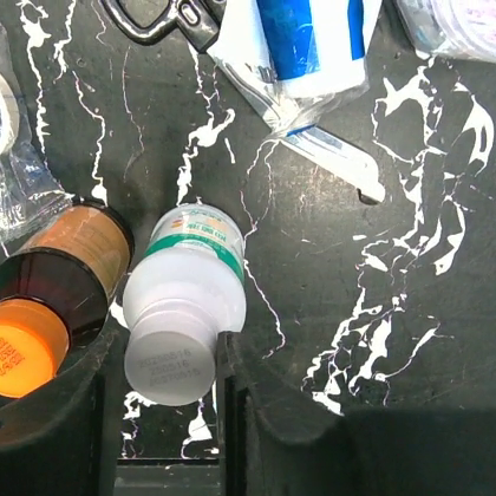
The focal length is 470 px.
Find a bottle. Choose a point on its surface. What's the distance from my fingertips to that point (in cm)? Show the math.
Where the fingertips would meet: pixel (173, 340), depth ≈ 14.9 cm
Bottle: pixel (183, 298), depth ≈ 15.4 cm
Ahead = object depth − fingertip depth = 15.4 − 14.9 = 0.5 cm
Right of the fingertips ≈ 0.3 cm
Down from the fingertips ≈ -1.3 cm
Total distance = √(ahead² + right² + down²) = √(0.5² + 0.3² + (-1.3)²) = 1.4 cm
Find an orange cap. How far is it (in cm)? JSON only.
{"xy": [15, 351], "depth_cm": 14.2}
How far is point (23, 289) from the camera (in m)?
0.156
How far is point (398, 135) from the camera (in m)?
0.199
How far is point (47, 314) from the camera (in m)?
0.148
